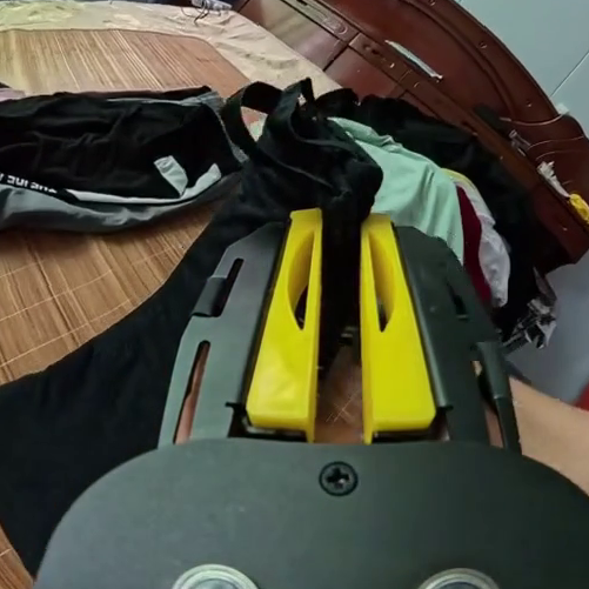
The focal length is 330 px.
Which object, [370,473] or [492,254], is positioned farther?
[492,254]

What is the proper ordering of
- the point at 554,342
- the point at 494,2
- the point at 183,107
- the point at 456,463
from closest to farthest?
the point at 456,463, the point at 183,107, the point at 494,2, the point at 554,342

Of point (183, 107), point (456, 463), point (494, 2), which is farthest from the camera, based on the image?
point (494, 2)

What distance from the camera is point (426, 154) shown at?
860mm

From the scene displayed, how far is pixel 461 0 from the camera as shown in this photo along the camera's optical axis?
0.961 metres

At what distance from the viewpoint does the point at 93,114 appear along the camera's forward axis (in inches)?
22.46

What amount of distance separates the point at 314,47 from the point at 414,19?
50.2 centimetres

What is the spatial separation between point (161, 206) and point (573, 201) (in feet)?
4.915

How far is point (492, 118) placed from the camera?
1077mm

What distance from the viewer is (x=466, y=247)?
2.415 feet

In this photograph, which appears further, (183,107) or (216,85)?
(216,85)

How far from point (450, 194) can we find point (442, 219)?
7.2 cm

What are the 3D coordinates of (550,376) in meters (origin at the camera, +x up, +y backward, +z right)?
(-0.583, -1.621, 1.504)

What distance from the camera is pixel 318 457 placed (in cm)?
5.7

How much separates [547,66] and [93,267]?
67.98 inches

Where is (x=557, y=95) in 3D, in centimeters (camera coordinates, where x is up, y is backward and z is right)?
(80.5, -95.1, 113.7)

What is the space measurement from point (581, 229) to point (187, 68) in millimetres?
1683

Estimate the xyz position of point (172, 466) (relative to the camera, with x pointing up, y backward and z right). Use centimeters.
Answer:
(-3.3, -5.7, -2.3)

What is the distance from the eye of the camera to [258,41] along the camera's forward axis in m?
1.274

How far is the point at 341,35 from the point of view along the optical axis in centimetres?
120.0

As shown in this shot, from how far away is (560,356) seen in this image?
1535 millimetres

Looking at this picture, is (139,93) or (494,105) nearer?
(139,93)

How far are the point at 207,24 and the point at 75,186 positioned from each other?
131.4 centimetres
